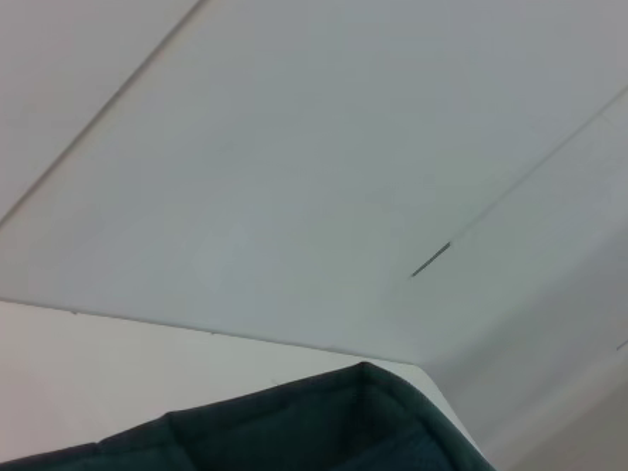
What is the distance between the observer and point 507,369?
107.4 cm

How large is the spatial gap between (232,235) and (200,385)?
10.5 cm

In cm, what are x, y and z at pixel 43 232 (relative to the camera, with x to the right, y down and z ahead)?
(-13.6, -0.1, 43.9)

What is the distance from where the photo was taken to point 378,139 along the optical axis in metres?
0.52

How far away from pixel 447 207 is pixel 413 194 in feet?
0.17

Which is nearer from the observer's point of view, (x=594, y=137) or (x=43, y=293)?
(x=43, y=293)

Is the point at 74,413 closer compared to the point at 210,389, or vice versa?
the point at 74,413

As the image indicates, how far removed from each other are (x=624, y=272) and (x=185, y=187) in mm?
681

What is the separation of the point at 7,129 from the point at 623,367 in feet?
3.97

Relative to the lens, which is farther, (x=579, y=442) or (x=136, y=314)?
(x=579, y=442)

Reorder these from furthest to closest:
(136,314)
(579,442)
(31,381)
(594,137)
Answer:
(579,442) > (594,137) > (136,314) > (31,381)

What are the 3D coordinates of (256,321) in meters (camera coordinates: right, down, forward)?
(-0.042, 0.064, 0.635)

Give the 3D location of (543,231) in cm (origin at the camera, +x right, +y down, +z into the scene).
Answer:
(20.6, -0.4, 76.9)

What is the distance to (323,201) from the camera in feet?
1.79

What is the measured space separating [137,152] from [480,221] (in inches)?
13.42

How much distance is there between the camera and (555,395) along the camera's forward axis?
1.32 m

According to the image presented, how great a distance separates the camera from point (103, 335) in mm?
515

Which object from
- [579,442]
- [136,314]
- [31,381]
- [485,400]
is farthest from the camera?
[579,442]

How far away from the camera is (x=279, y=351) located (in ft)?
2.22

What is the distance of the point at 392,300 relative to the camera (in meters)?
0.73

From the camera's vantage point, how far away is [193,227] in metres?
0.50

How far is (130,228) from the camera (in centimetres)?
47.2

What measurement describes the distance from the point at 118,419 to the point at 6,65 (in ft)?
0.68
